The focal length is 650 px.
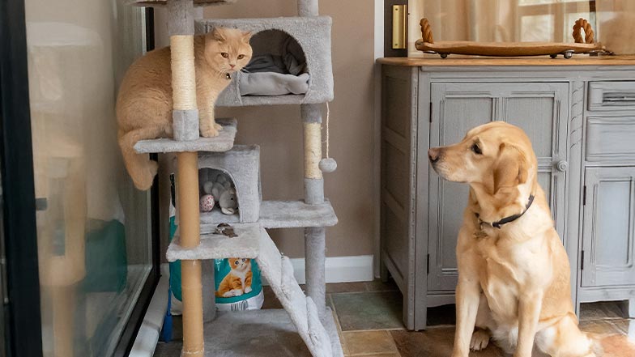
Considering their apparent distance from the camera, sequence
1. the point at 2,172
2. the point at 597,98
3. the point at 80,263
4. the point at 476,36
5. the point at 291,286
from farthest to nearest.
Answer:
the point at 476,36, the point at 597,98, the point at 291,286, the point at 80,263, the point at 2,172

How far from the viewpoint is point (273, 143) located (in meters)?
2.75

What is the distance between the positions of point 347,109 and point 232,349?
3.74ft

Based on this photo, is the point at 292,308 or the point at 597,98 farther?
the point at 597,98

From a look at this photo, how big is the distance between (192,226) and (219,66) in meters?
0.45

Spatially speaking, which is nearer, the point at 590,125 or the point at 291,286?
the point at 291,286

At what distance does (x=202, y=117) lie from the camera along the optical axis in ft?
5.89

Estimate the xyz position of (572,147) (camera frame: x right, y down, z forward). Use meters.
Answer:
(0.92, -0.11, 2.33)

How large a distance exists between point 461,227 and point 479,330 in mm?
392

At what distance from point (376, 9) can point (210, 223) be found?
124 centimetres

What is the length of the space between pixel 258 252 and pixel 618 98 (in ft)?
4.65

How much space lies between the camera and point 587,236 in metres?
2.39

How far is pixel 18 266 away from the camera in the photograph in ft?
4.00

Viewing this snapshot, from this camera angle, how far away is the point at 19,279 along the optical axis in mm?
1225

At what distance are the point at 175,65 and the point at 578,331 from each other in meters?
1.47

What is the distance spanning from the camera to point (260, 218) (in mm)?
2098

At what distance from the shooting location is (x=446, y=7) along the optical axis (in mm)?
2742

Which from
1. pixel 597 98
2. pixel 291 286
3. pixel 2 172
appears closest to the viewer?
pixel 2 172

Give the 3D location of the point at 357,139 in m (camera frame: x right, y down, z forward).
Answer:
(0.17, -0.17, 2.79)

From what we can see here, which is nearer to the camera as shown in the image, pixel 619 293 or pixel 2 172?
pixel 2 172

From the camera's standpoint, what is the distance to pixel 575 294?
95.0 inches

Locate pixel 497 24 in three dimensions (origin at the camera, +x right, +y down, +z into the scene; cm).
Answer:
(77, -66, 277)

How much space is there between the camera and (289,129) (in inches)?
108
